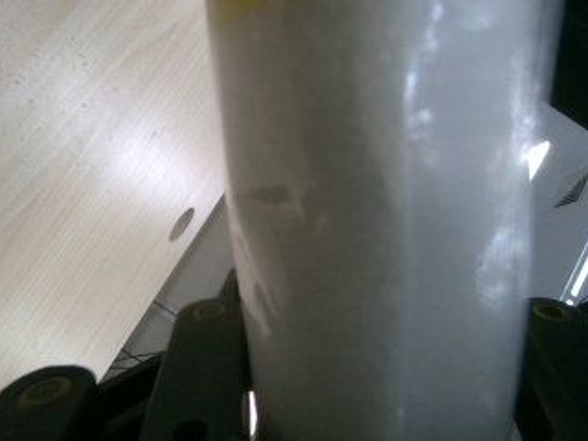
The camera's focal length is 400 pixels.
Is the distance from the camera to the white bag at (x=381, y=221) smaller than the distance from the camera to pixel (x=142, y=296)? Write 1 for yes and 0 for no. 1
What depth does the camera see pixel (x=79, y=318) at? 39.8 cm
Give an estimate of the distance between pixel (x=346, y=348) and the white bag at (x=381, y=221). 2.0 cm
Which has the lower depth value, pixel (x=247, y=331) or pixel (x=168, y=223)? pixel (x=247, y=331)
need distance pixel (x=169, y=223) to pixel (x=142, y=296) 12.5 cm
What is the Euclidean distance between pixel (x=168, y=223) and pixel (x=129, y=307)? 13.0 cm
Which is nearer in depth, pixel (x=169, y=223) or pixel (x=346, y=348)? pixel (x=346, y=348)
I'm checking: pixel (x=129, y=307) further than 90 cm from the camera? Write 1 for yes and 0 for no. 0
